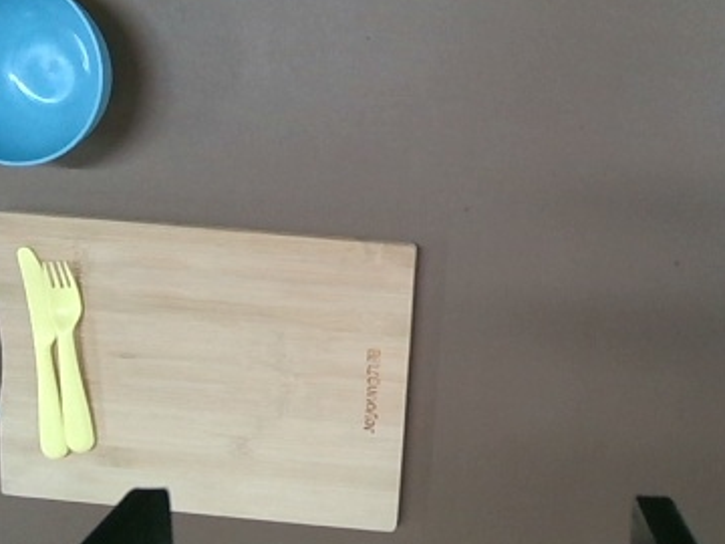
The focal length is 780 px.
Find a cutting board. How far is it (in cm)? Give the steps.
Position in the image: (246, 355)
Edge pixels: (3, 355), (405, 388)
Span in the image = sqrt((405 - 3)^2 + (388 - 355)^2) = 403 px
Physical span ≈ 32.4 cm
Distance from the camera = focal length * physical span / span in the image = 780 * 32.4 / 403 = 62.7 cm
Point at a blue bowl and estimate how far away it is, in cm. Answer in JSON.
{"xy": [9, 55], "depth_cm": 57.3}
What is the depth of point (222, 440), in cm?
62.9
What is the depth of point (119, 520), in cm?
13.3
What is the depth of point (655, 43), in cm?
57.3
